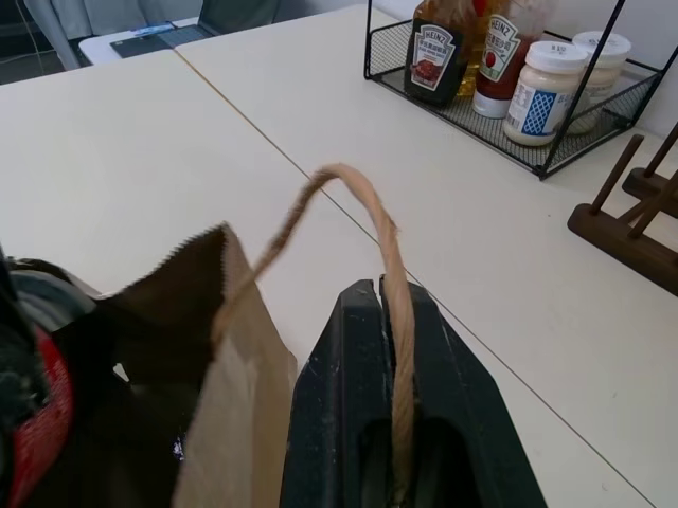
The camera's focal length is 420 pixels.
**Question:** what depth is the spot at pixel (233,105) at
Roughly is fine.
**Answer:** approximately 53 cm

**Question:** what depth is the spot at pixel (378,62) at
Roughly is fine.
**Answer:** approximately 62 cm

**Question:** what depth is the spot at pixel (465,385) at
Roughly is fine.
**Answer:** approximately 6 cm

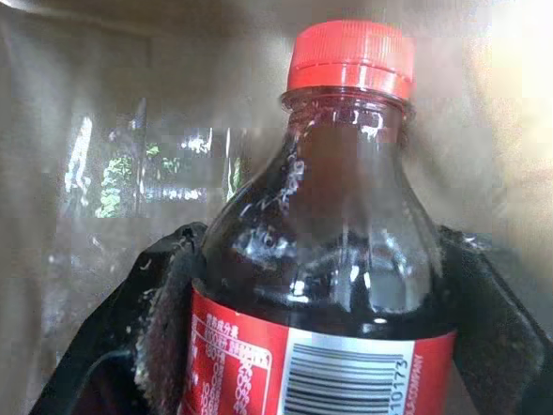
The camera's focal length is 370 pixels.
**Question:** what depth is the spot at pixel (248,291) at
Roughly is fine.
**Answer:** approximately 6 cm

**Question:** what depth is the spot at pixel (338,162) at
Roughly is fine.
**Answer:** approximately 7 cm

**Question:** what depth is the spot at pixel (320,238) at
Roughly is fine.
**Answer:** approximately 7 cm

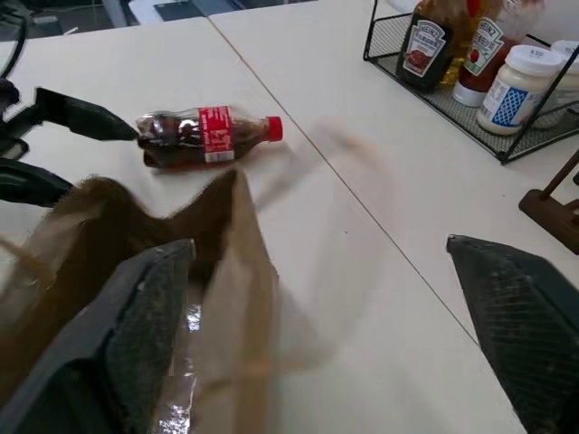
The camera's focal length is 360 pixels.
**Question:** what depth is the spot at pixel (554,328) at
Roughly is fine.
**Answer:** approximately 6 cm

**Question:** what depth is the spot at pixel (299,404) at
Roughly is fine.
**Answer:** approximately 25 cm

**Question:** what depth is the spot at pixel (536,391) at
Roughly is fine.
**Answer:** approximately 7 cm

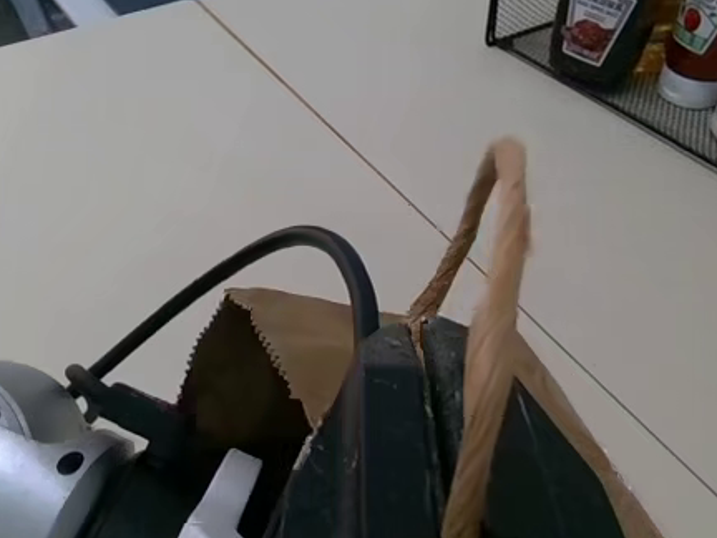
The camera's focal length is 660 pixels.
**Question:** what depth is the spot at pixel (60,306) at
Roughly is fine.
**Answer:** approximately 38 cm

**Question:** what depth is the spot at pixel (704,206) at
Roughly is fine.
**Answer:** approximately 44 cm

**Question:** what depth is the spot at pixel (706,30) at
Roughly is fine.
**Answer:** approximately 49 cm

